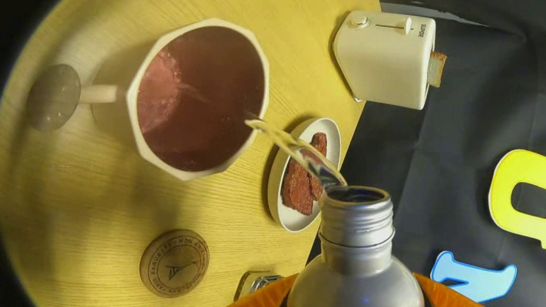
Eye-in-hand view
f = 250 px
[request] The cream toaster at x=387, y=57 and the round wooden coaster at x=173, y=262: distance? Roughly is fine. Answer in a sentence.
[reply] Taking depth into account, the cream toaster at x=387, y=57 and the round wooden coaster at x=173, y=262 are 410 mm apart.
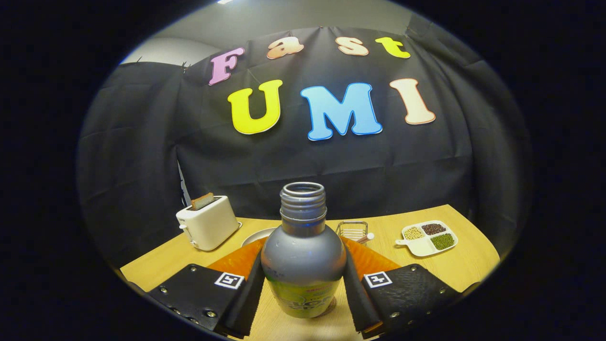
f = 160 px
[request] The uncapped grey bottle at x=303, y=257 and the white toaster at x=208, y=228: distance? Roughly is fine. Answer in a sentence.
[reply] Taking depth into account, the uncapped grey bottle at x=303, y=257 and the white toaster at x=208, y=228 are 479 mm apart.
